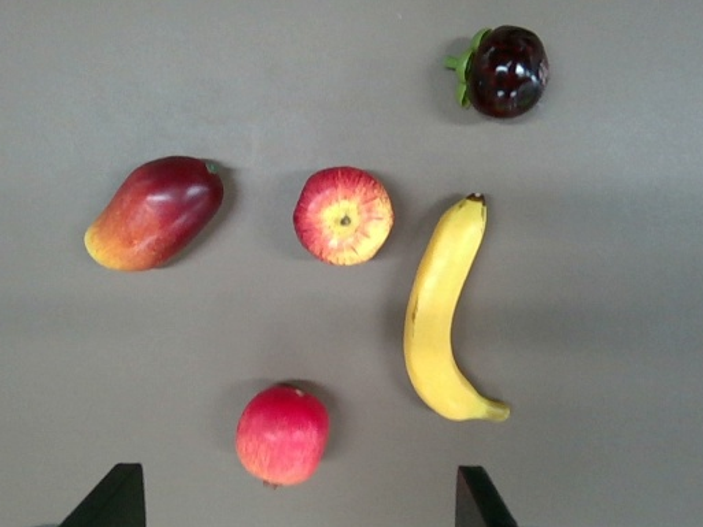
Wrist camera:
[request] Need depth of the apple at (341, 216) from the camera. Answer in cm. No need to be exact. Return JSON.
[reply] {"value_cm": 38}
[request] What's the depth of the banana at (443, 311) in this frame? Answer in cm. No need to be exact. Return JSON.
[reply] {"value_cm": 41}
[request] In this photo, does the spot at (7, 423) lie less than 30 centimetres from the point the shot was taken from? Return JSON.
[reply] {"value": false}
[request] what depth is the spot at (259, 315) at
Answer in cm. No need to be exact. Return JSON.
[reply] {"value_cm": 46}
[request] Guess how far the spot at (311, 362) is from the lens. Answer in cm. No need to be exact. Return JSON.
[reply] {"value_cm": 46}
[request] How far would I have to move to get from the apple at (341, 216) to the spot at (568, 75) in a straight line? Answer in cm. No need to be exact. Return JSON.
[reply] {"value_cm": 21}
